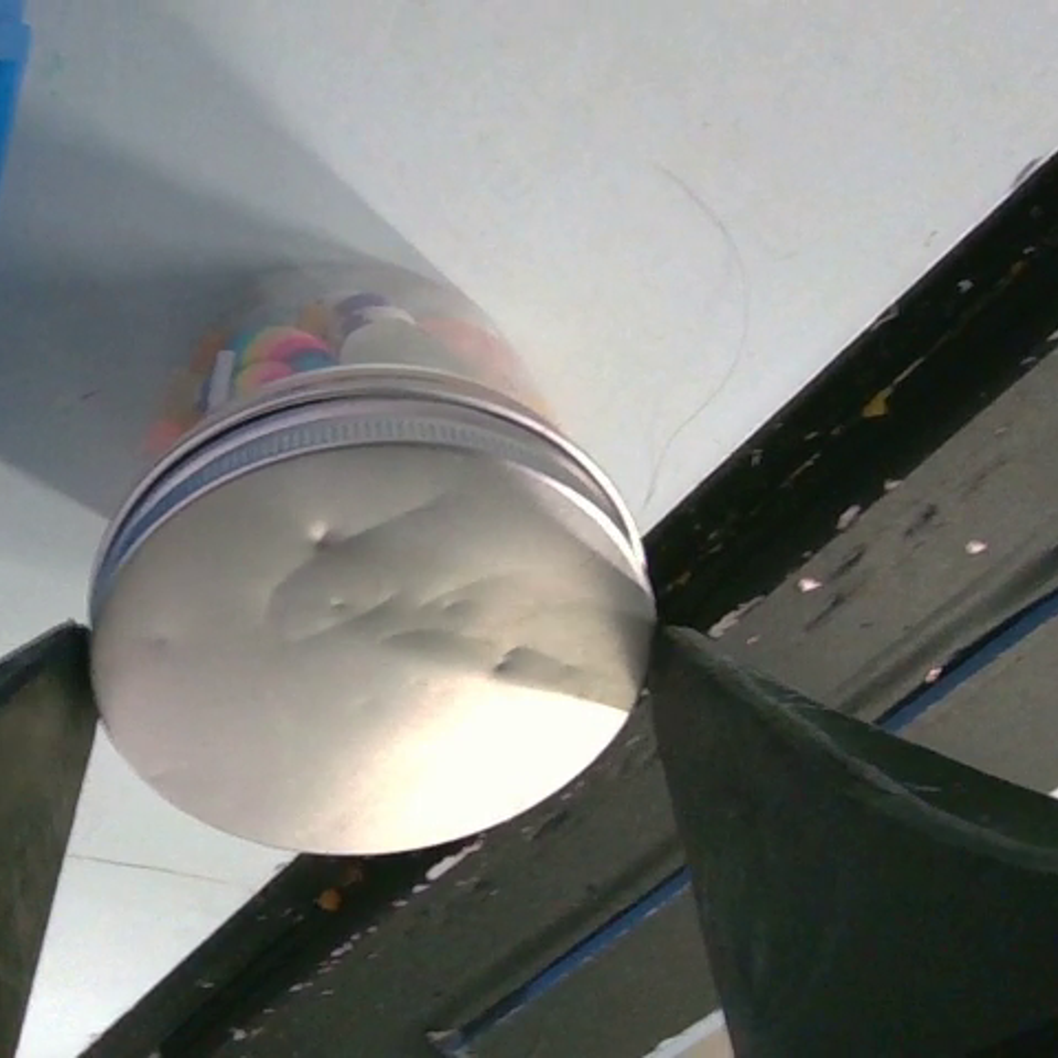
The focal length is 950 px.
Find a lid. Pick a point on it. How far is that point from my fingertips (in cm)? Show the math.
Where the fingertips would meet: at (374, 644), depth ≈ 14.9 cm
Lid: at (373, 611), depth ≈ 13.0 cm
Forward = object depth - fingertip depth = 13.0 - 14.9 = -1.9 cm
Right of the fingertips ≈ 0.0 cm
Down from the fingertips ≈ -0.7 cm
Distance = sqrt(forward^2 + right^2 + down^2) = sqrt((-1.9)^2 + 0.0^2 + (-0.7)^2) = 2.0 cm
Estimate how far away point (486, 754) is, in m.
0.15
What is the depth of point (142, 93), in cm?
15.5
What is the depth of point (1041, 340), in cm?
19.0
